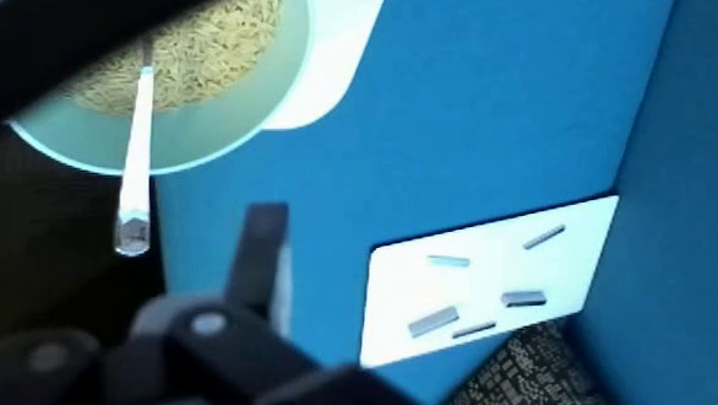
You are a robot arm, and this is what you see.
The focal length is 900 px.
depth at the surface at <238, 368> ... 0.106 m
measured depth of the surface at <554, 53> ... 0.862 m
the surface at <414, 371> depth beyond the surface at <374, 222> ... 0.200 m
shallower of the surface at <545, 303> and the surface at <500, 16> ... the surface at <500, 16>
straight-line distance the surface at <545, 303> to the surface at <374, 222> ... 0.309 m
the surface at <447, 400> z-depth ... 1.207 m
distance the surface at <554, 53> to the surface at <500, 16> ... 0.087 m
